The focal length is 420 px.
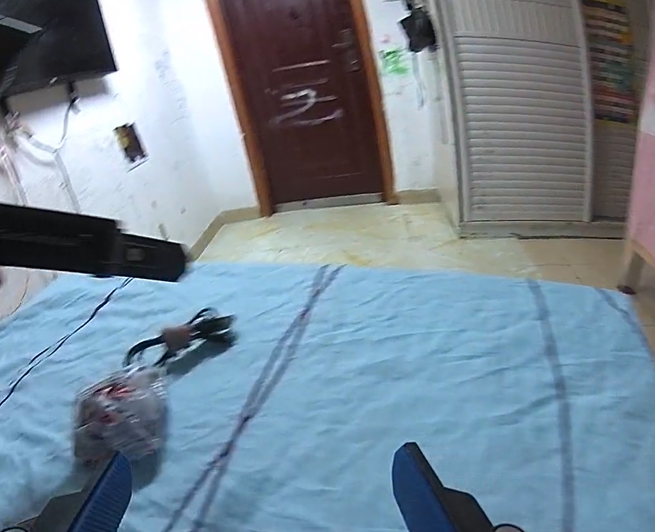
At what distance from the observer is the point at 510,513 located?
141mm

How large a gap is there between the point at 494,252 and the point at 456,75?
2.809 ft

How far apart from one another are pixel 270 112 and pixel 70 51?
1.418m

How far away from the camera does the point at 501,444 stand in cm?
17.5

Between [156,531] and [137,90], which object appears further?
[137,90]

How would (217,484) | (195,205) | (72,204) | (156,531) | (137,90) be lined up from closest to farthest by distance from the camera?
(156,531)
(217,484)
(72,204)
(137,90)
(195,205)

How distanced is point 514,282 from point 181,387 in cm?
24.7

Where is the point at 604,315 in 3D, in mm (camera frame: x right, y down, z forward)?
(195, 23, 248)

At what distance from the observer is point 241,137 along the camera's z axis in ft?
8.411

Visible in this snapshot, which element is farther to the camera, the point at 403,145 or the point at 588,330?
the point at 403,145

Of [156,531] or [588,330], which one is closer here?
[156,531]

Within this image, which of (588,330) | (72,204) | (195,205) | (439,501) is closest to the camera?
(439,501)

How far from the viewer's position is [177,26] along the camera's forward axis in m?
2.209

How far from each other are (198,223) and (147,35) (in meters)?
1.199

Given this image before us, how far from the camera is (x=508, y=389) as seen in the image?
20.6 cm

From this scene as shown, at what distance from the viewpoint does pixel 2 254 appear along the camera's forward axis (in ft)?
0.330

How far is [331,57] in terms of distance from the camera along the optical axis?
2.347m

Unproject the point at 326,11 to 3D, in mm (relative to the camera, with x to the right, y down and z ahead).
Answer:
(62, -1539, 2210)

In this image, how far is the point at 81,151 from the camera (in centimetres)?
139.9

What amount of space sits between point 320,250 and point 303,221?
46.0 centimetres

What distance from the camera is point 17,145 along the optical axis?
1.056m

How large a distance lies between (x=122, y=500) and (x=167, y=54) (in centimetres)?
266.8

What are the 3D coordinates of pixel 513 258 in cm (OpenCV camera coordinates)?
(89.5, -7.0, 189.6)
